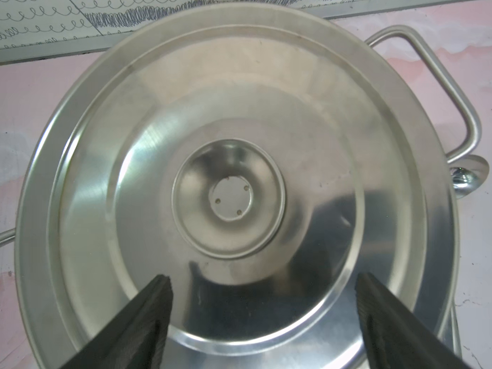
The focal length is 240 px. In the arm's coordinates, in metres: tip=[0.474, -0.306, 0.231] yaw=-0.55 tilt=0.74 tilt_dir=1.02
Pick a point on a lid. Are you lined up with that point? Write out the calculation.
Lid: at (238, 164)
Spot straight below the gripper: (263, 273)
Offset right in the image ≈ -0.014 m
Offset up in the image ≈ 0.053 m
Image right, in the arm's axes = (cos(yaw), sin(yaw)) = (cos(-0.55), sin(-0.55)) = (0.853, -0.523)
Image up, in the arm's axes = (-sin(yaw), cos(yaw)) = (0.523, 0.853)
Move = offset right × image right + offset up × image up = -0.014 × (0.853, -0.523) + 0.053 × (0.523, 0.853) = (0.016, 0.053) m
New position = tip + move = (0.474, -0.306) + (0.016, 0.053) = (0.490, -0.253) m
Distance to move = √(0.016² + 0.053²) = 0.055 m
Lined up (within 0.02 m)? 0.055 ≥ 0.02, so no
